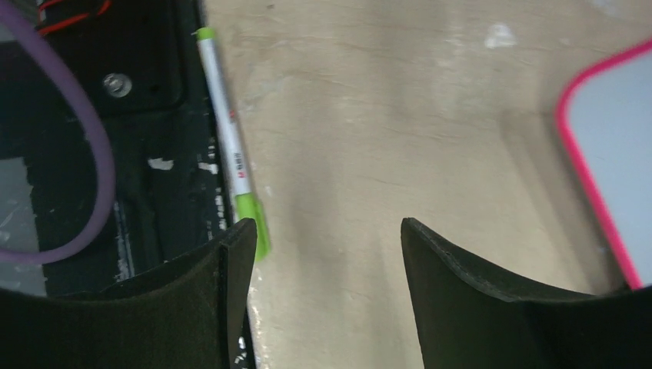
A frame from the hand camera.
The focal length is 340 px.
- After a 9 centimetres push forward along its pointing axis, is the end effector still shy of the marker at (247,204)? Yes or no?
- No.
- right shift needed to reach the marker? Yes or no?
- No.
